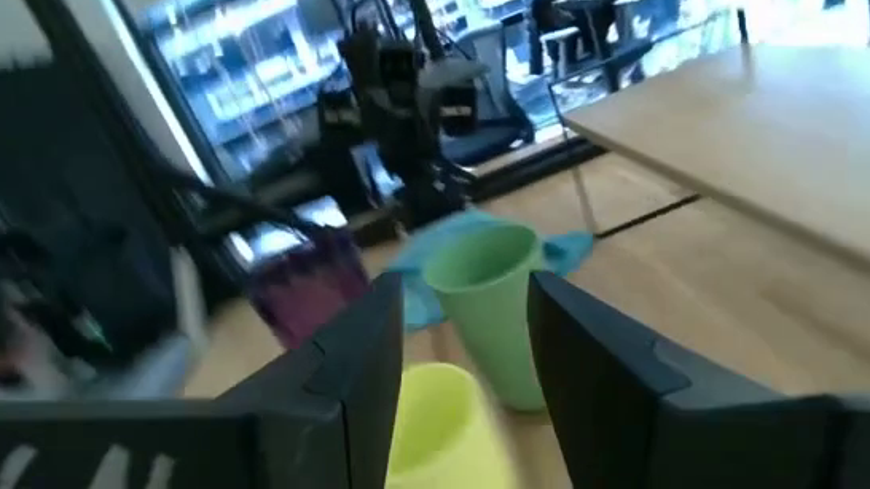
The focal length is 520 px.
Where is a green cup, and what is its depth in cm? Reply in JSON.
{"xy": [480, 268], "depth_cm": 40.9}
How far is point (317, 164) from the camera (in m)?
1.144
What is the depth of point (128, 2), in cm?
339.7
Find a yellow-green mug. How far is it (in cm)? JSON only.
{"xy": [448, 451], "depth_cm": 26.3}
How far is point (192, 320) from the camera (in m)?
0.738
